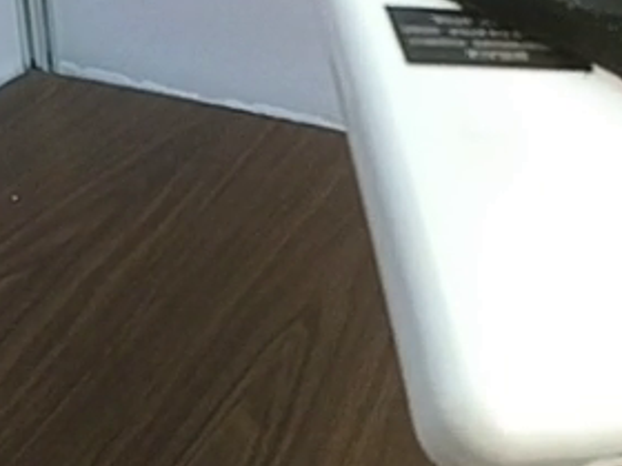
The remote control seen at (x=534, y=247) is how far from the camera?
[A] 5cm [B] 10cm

B

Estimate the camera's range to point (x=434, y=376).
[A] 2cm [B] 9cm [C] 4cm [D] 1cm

B

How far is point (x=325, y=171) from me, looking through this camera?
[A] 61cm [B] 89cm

A

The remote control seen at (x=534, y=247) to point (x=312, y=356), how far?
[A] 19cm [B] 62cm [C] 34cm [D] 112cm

C

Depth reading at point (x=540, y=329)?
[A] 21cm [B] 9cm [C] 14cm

B

